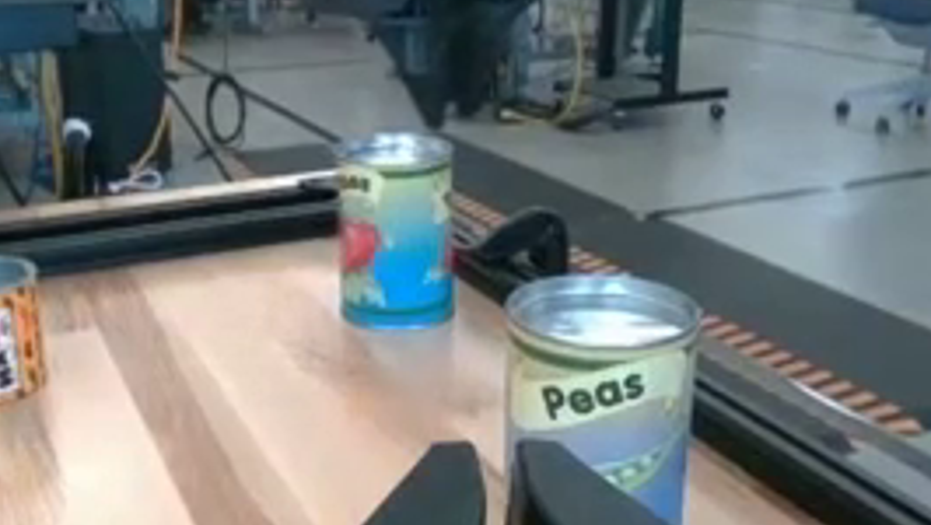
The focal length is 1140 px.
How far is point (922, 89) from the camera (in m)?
4.807
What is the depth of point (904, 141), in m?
4.348
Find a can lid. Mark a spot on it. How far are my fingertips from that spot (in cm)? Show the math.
Where the fingertips would meet: at (506, 498), depth ≈ 10.9 cm
Can lid: at (610, 313), depth ≈ 39.6 cm
Forward = object depth - fingertip depth = 39.6 - 10.9 = 28.7 cm
Right of the fingertips ≈ 6.4 cm
Down from the fingertips ≈ -1.6 cm
Total distance = √(forward² + right² + down²) = √(28.7² + 6.4² + (-1.6)²) = 29.4 cm
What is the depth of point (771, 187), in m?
3.857
